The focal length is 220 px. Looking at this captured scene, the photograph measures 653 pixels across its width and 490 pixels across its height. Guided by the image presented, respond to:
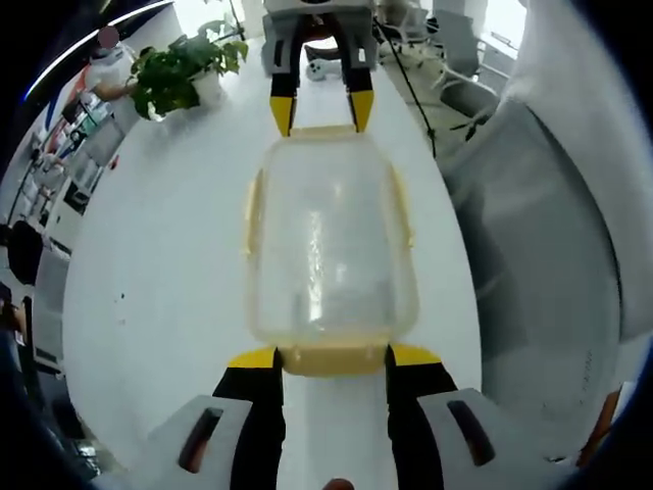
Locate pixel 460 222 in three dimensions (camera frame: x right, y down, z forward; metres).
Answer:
(0.199, -0.036, 0.292)

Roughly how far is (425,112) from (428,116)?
6.3cm

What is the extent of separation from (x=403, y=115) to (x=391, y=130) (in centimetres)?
6.5

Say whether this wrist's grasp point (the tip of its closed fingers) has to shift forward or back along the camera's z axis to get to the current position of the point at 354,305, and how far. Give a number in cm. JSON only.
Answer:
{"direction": "forward", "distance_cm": 6.9}

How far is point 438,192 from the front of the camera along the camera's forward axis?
29.0 cm

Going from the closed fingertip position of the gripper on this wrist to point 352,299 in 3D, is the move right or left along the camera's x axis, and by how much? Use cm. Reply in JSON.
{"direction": "right", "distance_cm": 2.2}

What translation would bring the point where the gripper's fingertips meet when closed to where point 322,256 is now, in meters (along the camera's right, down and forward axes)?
(-0.006, -0.040, 0.082)

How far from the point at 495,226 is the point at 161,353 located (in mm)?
521

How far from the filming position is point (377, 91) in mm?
415

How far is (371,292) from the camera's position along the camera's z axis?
19.7 cm

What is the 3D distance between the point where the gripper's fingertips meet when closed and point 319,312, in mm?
69

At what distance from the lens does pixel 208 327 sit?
23.8 cm

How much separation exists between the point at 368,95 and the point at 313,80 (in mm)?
437

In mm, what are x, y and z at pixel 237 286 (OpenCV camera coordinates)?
(-122, 53, 257)

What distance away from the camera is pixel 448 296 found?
0.758ft

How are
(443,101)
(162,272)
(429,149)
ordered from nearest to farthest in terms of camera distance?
(162,272) → (429,149) → (443,101)

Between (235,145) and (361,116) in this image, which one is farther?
(235,145)

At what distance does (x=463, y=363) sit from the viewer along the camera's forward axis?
19.6 centimetres

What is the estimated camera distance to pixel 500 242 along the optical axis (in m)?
0.226

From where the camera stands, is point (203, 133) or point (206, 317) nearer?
point (206, 317)

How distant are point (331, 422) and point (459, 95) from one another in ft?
4.531

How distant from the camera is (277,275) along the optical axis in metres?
0.203

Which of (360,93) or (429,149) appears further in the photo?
(429,149)

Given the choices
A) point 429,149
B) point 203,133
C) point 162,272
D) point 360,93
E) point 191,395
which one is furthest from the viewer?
point 203,133

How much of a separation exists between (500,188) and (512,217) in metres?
0.044

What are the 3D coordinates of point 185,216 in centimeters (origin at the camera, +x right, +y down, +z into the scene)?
(-25.6, -5.0, 31.3)

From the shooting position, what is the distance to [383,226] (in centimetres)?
21.2
